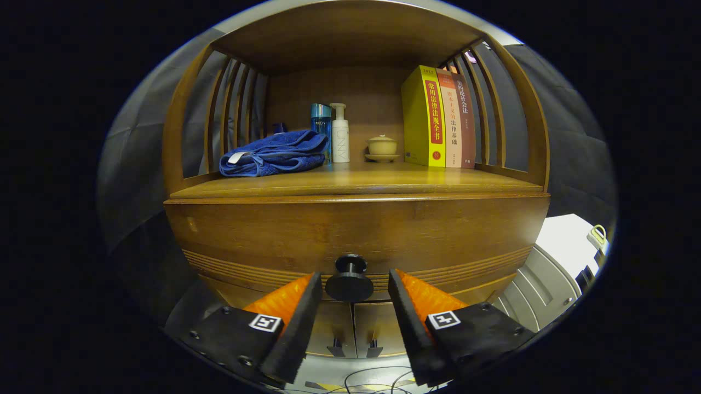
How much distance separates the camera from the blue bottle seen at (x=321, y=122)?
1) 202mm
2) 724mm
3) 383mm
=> 3)
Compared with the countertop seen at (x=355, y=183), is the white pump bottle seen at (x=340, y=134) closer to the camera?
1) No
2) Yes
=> 1)
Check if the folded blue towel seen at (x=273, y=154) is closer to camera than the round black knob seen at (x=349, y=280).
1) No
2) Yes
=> 1)
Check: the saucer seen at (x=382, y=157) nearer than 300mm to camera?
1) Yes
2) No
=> 2)
